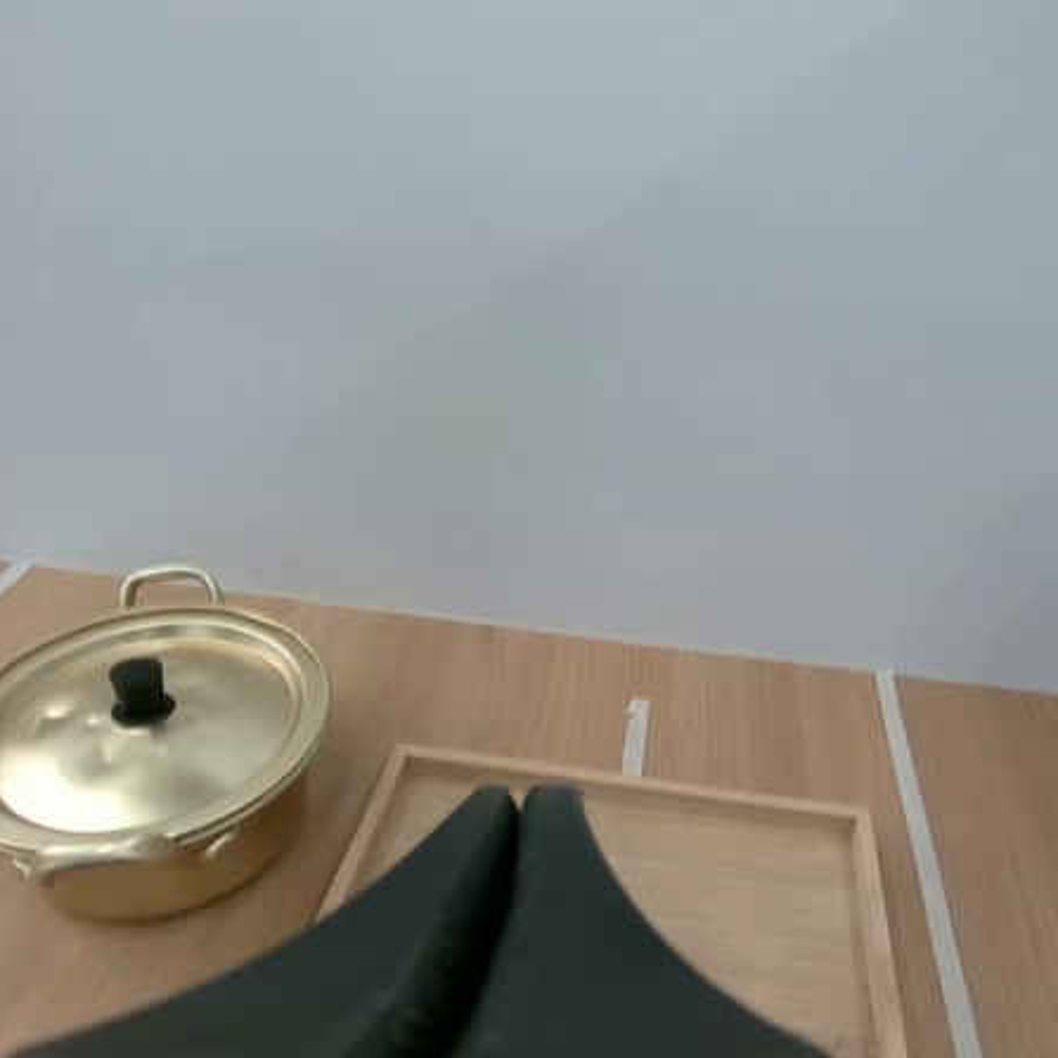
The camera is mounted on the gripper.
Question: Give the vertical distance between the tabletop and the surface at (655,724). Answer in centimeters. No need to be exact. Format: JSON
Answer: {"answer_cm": 0}

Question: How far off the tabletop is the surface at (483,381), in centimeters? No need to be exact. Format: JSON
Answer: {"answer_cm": 18}

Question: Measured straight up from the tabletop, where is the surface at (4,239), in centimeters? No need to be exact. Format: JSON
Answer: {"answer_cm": 23}

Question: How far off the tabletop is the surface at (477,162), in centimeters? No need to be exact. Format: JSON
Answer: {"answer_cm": 30}

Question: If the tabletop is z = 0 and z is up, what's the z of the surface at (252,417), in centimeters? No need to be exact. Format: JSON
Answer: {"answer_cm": 14}

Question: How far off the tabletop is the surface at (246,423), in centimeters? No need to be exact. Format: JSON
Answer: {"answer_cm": 13}

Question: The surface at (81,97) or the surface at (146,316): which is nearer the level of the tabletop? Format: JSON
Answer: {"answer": "surface at (146,316)"}

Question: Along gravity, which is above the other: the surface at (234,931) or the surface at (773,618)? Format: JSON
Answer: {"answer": "surface at (773,618)"}

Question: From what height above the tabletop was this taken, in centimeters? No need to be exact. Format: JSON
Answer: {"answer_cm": 39}

